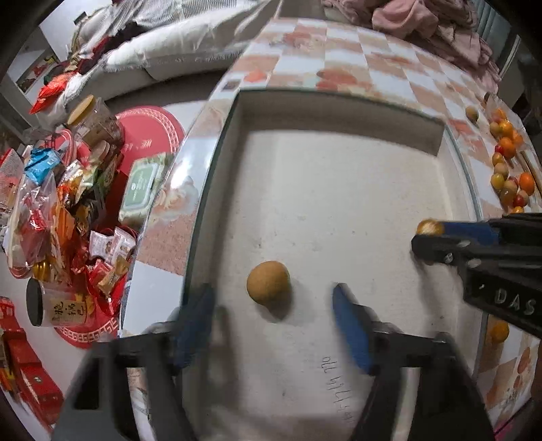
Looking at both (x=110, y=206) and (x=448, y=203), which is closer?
(x=448, y=203)

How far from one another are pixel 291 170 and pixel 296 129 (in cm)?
4.8

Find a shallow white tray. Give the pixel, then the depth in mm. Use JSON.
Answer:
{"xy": [338, 115], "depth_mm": 169}

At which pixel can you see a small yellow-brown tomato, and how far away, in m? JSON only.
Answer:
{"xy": [429, 227], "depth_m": 0.122}

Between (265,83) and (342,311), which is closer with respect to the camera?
(342,311)

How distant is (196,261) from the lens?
114mm

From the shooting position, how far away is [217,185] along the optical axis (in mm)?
140

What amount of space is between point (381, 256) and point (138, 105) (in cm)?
163.8

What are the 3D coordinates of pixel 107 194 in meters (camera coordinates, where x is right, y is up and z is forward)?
(-0.348, 0.077, 0.332)

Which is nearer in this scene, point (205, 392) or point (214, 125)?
point (205, 392)

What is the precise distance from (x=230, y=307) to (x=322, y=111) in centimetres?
18.4

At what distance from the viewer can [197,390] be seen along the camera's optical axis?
0.110 metres

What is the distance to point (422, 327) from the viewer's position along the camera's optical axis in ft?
0.375

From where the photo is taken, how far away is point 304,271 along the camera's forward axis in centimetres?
13.4

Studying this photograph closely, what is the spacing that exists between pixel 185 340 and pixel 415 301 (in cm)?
14.8

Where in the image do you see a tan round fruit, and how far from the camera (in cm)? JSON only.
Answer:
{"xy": [268, 282], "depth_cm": 11.3}

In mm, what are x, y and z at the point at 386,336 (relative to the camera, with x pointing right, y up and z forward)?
(44, -40, 65)

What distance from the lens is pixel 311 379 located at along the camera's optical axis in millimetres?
111

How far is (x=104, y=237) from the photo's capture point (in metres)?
0.312

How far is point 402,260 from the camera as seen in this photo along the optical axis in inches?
5.17
